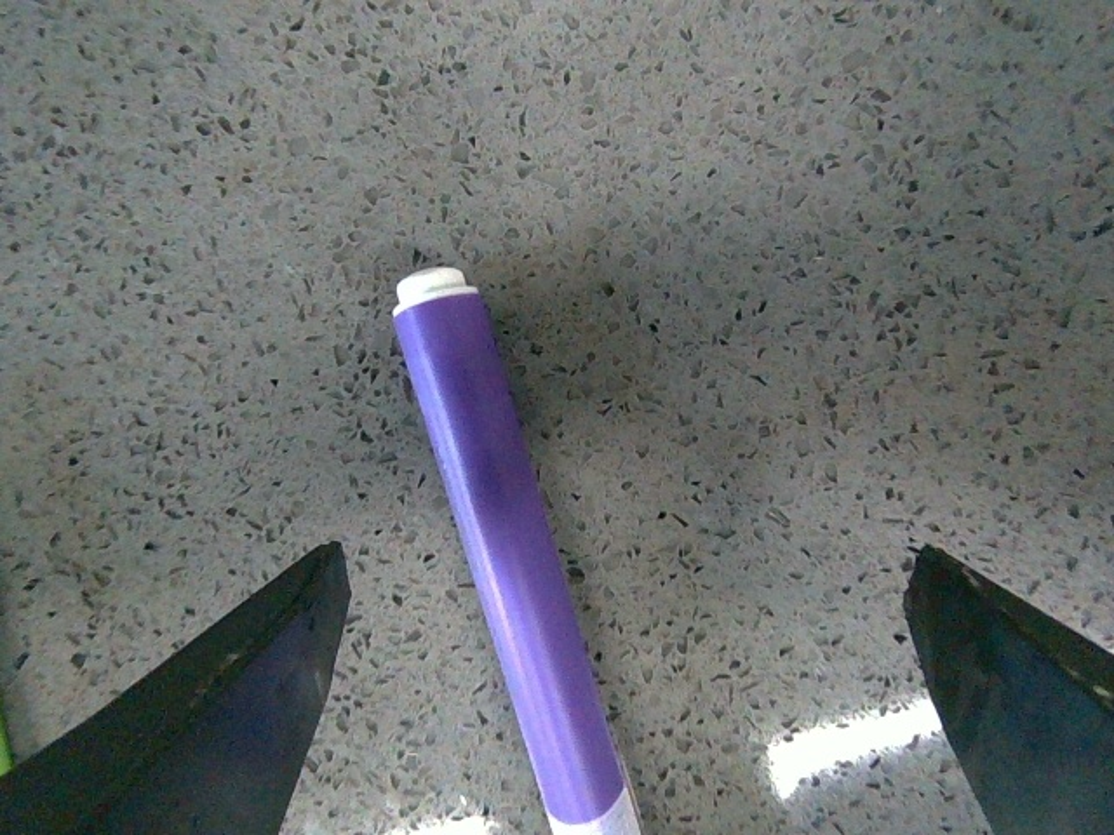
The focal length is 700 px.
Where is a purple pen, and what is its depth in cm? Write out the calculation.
Position in the image: (442, 322)
Edge pixels: (471, 570), (554, 545)
Apparent size = √((554 − 471)² + (570 − 545)²) = 87 px
Real size ≈ 1.5 cm
Distance = focal length × real size / apparent size = 700 × 1.5 / 87 = 12.1 cm
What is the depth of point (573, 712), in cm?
12.1
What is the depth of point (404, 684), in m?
0.13
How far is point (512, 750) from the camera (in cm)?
13.0
